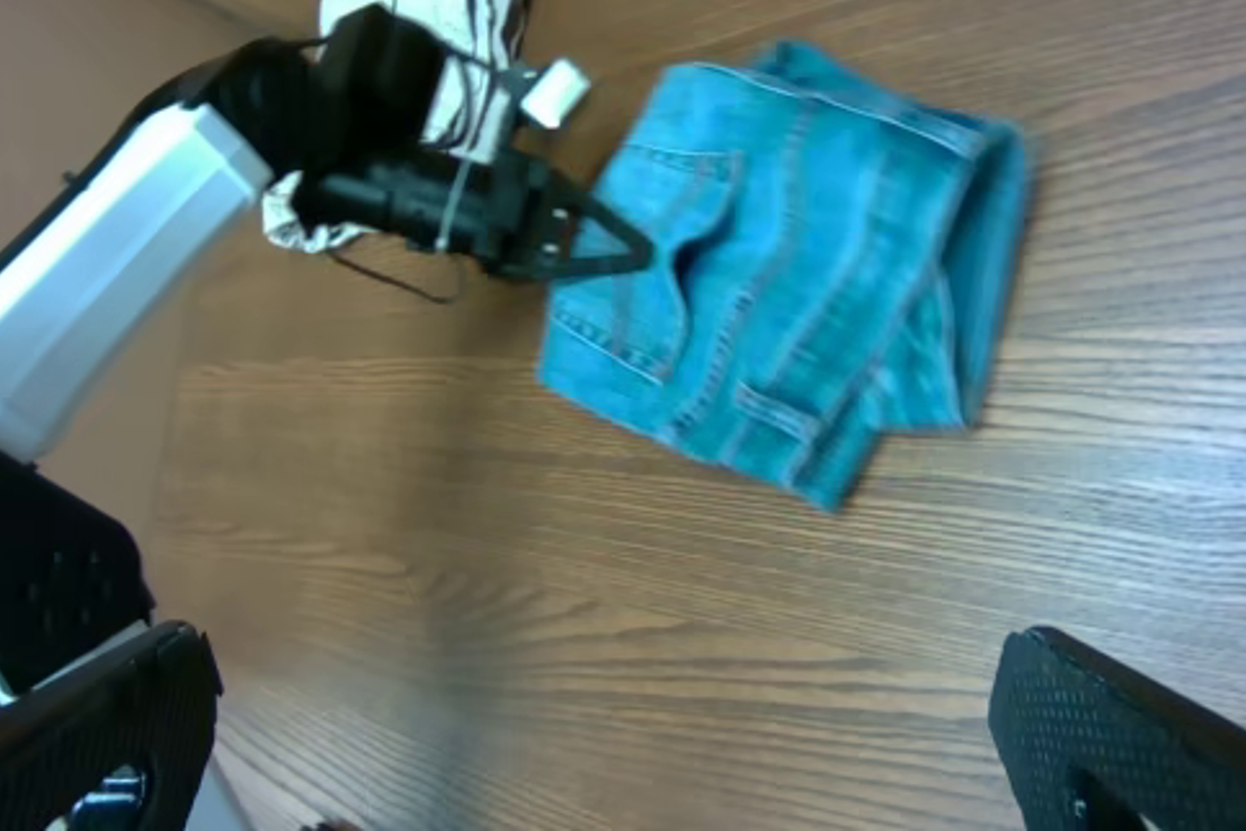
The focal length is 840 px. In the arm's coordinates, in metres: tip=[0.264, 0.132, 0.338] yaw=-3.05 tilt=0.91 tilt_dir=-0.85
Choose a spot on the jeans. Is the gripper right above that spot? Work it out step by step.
Jeans: at (826, 200)
Where the gripper would land: (1081, 613)
Offset right in the picture ≈ -0.085 m
Offset up in the picture ≈ 0.202 m
Picture right, in the arm's axes = (cos(yaw), sin(yaw)) = (cos(-3.05), sin(-3.05)) = (-0.996, -0.091)
Picture up, in the arm's axes = (-sin(yaw), cos(yaw)) = (0.091, -0.996)
Move = offset right × picture right + offset up × picture up = -0.085 × (-0.996, -0.091) + 0.202 × (0.091, -0.996) = (0.103, -0.193) m
Goal = tip + move = (0.264, 0.132) + (0.103, -0.193) = (0.367, -0.061) m
Distance to move = √(0.103² + (-0.193)²) = 0.219 m
Lined up (within 0.02 m)? 0.219 ≥ 0.02, so no
